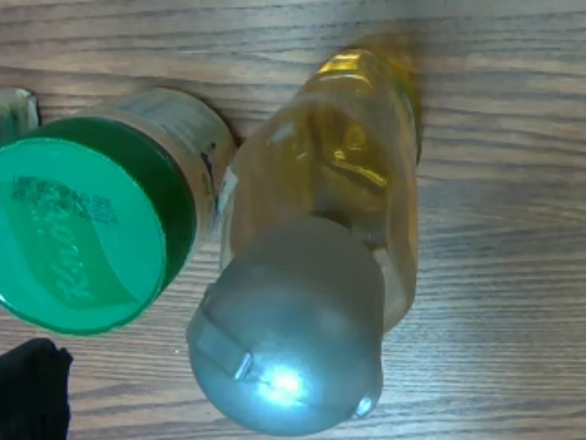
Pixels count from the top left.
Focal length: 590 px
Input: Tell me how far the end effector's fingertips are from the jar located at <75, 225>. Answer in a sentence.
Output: I estimate 122 millimeters.
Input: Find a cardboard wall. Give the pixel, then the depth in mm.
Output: This image doesn't seem to have a cardboard wall in it.
